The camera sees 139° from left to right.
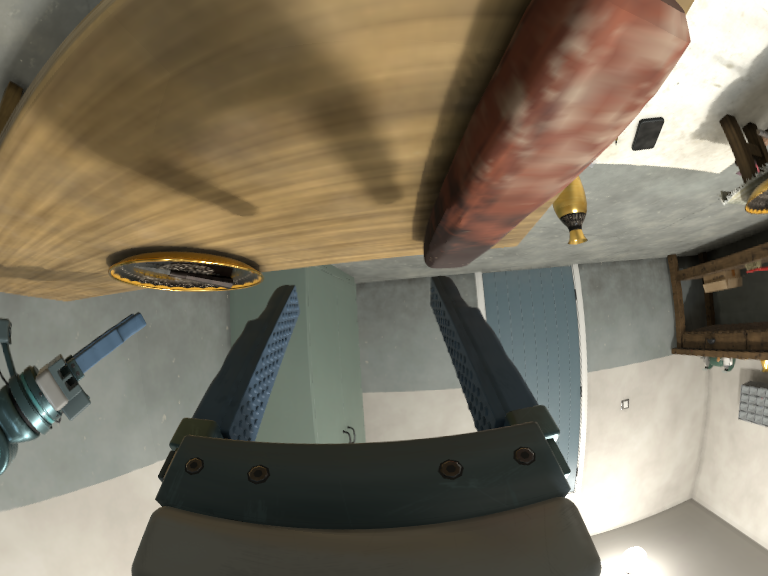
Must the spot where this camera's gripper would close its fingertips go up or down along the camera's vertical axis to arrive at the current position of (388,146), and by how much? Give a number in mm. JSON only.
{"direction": "up", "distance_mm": 61}

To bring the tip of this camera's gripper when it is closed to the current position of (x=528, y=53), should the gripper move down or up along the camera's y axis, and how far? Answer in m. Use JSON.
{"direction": "up", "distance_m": 0.056}

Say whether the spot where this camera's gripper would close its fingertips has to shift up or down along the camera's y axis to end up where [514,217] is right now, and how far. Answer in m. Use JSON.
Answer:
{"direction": "up", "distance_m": 0.035}

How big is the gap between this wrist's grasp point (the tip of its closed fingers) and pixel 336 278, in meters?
1.752

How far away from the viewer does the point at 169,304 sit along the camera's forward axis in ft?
3.572

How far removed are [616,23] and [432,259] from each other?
0.194 meters

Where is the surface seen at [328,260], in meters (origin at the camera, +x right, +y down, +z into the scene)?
(-0.055, -0.027, 0.312)

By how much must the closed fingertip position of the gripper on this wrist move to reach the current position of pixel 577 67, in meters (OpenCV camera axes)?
(0.050, -0.048, -0.123)

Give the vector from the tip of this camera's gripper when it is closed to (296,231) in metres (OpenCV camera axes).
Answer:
(-0.052, -0.044, 0.049)

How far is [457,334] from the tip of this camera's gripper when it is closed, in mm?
67

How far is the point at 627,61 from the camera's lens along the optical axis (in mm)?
39

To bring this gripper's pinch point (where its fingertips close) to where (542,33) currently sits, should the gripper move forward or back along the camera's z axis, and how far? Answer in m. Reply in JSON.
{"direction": "back", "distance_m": 0.123}

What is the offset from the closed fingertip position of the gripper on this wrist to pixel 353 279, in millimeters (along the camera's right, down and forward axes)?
(-213, -66, 2141)

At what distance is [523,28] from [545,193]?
66 mm

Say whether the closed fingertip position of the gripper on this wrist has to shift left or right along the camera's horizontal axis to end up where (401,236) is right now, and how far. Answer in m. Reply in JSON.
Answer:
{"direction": "right", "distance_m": 0.025}

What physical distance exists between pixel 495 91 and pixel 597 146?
0.111 feet

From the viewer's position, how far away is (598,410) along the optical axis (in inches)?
81.98

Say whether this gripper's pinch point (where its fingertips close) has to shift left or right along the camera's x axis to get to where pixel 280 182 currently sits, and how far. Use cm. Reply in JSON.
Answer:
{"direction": "left", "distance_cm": 4.0}

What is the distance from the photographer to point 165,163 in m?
0.107

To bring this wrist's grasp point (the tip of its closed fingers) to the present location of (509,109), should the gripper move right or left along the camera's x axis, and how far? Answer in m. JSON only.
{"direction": "right", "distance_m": 0.043}
